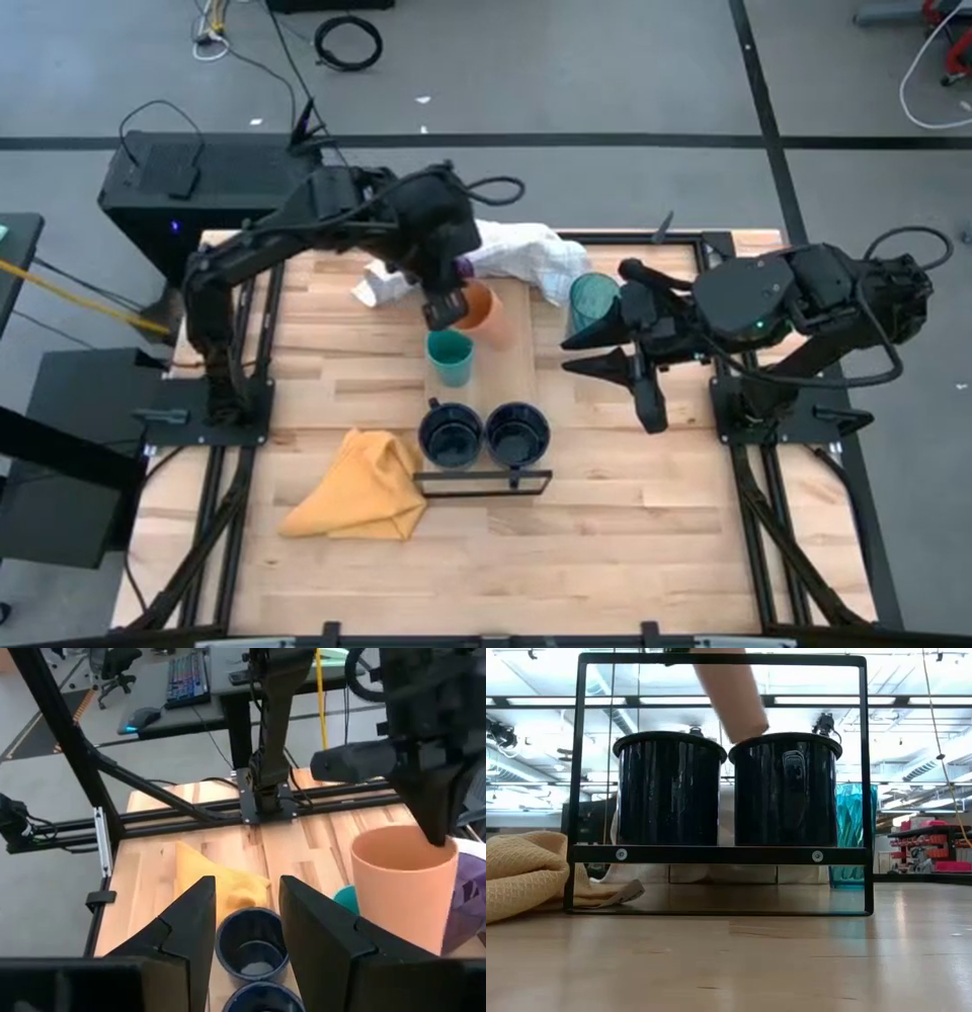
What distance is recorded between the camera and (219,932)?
44.7 centimetres

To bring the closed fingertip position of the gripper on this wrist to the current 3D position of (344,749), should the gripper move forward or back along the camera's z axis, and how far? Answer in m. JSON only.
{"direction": "forward", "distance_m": 0.116}

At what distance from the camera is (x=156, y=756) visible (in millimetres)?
2625

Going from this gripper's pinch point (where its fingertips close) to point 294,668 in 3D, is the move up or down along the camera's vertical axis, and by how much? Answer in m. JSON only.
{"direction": "up", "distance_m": 0.243}

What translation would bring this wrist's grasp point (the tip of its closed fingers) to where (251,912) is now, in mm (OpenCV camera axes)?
(8, 97, 352)

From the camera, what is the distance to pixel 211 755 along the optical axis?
2.563 m

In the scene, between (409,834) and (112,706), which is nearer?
(409,834)

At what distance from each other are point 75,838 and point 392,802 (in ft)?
2.485

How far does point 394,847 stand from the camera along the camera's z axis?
0.309 m

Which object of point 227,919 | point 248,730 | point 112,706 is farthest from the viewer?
point 112,706

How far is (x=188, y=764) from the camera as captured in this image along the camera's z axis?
8.202ft

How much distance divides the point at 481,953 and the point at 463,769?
1.206ft

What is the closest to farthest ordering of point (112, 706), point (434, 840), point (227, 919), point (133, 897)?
point (434, 840) < point (227, 919) < point (133, 897) < point (112, 706)

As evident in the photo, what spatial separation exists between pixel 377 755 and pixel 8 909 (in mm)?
2073

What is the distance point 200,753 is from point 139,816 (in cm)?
188.9

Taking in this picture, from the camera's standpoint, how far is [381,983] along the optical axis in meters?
0.055

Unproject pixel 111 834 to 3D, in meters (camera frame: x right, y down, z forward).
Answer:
(-0.307, 0.011, 0.738)

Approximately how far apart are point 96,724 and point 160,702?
95.31 inches

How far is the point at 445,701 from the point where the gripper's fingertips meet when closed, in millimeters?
200

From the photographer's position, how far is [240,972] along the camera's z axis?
1.641 ft

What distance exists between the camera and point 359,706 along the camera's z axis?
2.963 meters

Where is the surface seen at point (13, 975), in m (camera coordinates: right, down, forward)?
(-0.025, 0.015, 0.033)

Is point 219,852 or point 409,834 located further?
point 219,852

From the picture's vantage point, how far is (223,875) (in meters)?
0.623

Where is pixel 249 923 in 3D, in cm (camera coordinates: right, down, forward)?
(0.9, 13.7, 47.7)

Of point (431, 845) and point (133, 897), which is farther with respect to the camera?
point (133, 897)

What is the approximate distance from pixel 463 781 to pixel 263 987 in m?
0.298
